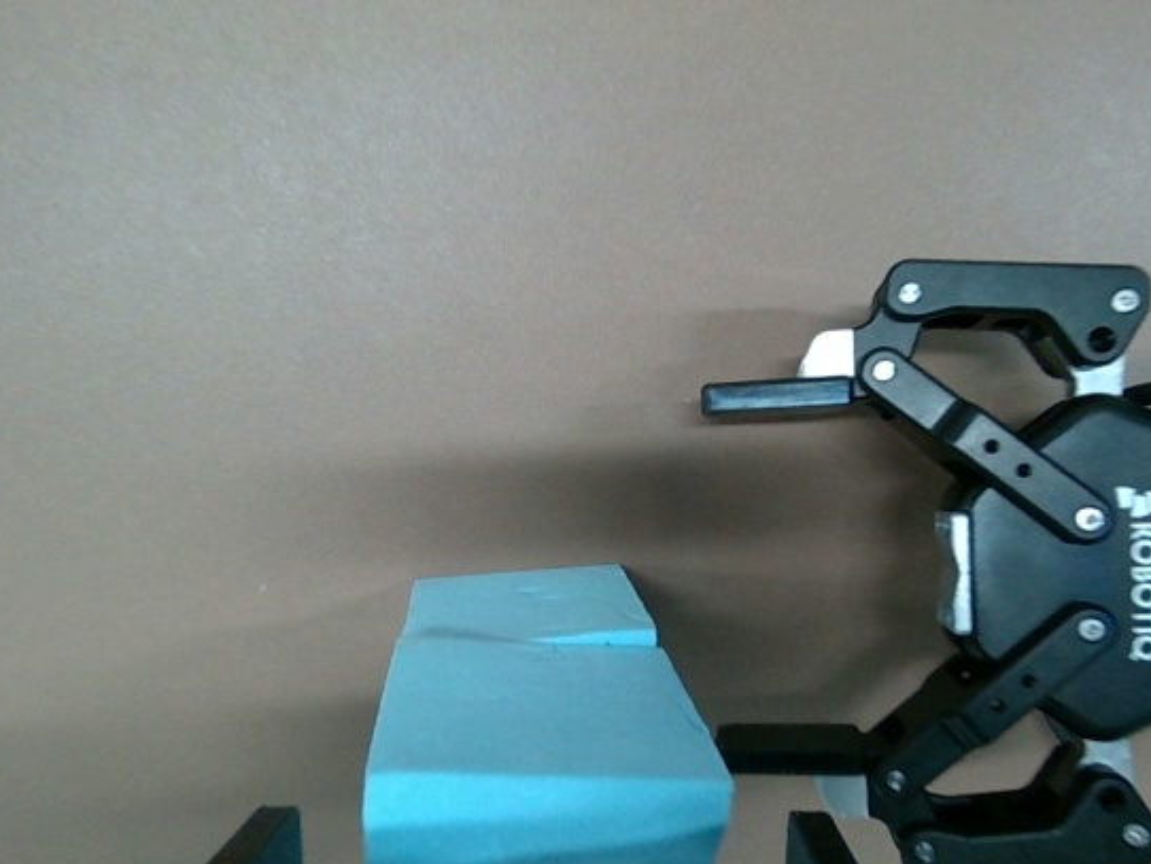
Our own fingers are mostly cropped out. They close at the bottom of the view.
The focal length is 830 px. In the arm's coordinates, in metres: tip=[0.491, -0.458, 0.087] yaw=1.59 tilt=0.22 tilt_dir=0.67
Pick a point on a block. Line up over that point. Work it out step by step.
Block: pixel (546, 811)
Where the gripper would land: (547, 829)
Offset right in the picture: about -0.002 m
Offset up in the picture: about 0.025 m
Picture right, in the arm's axes = (cos(yaw), sin(yaw)) = (cos(1.59), sin(1.59)) = (-0.019, 1.000)
Picture up, in the arm's axes = (-sin(yaw), cos(yaw)) = (-1.000, -0.019)
Move = offset right * picture right + offset up * picture up = -0.002 * (-0.019, 1.000) + 0.025 * (-1.000, -0.019) = (-0.025, -0.002) m
New position = tip + move = (0.491, -0.458) + (-0.025, -0.002) = (0.466, -0.460) m
Distance to move = sqrt((-0.025)^2 + (-0.002)^2) = 0.025 m
Lined up already (within 0.02 m)? 0.025 >= 0.02, so no
